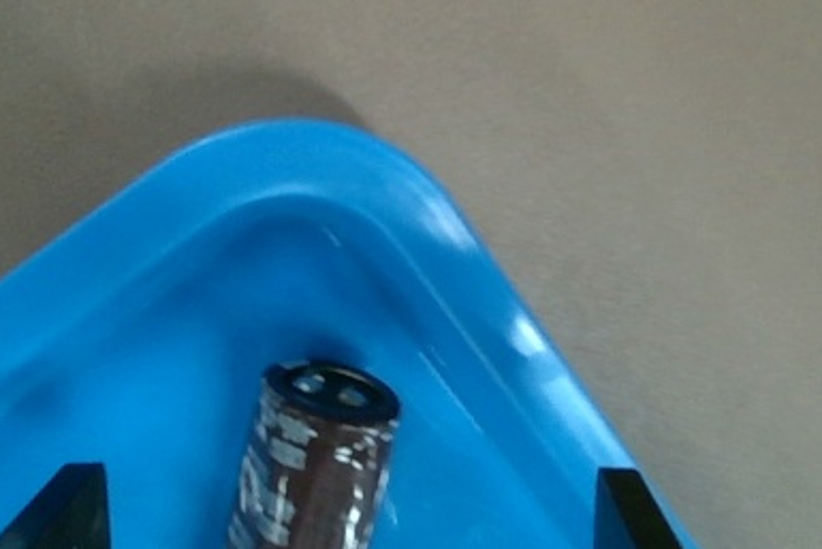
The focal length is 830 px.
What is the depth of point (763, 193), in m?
0.197
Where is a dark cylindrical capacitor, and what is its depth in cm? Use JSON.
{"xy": [314, 466], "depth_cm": 15.7}
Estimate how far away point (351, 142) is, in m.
0.146
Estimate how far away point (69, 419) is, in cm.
17.7
